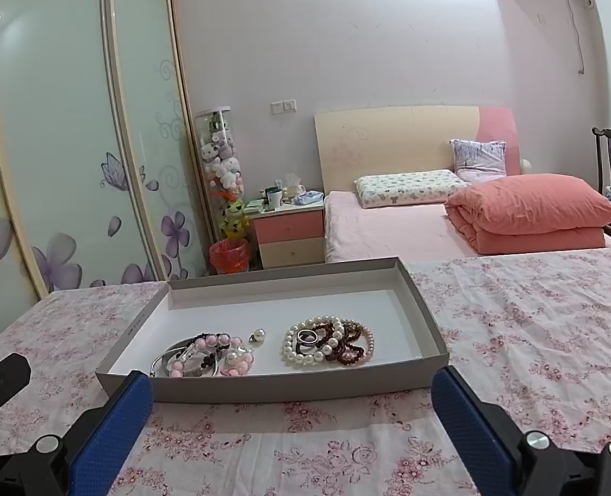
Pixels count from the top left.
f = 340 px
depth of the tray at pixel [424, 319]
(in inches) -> 12.2 inches
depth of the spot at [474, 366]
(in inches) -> 10.4 inches
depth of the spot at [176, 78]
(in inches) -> 80.5 inches
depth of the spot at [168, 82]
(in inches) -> 75.9 inches
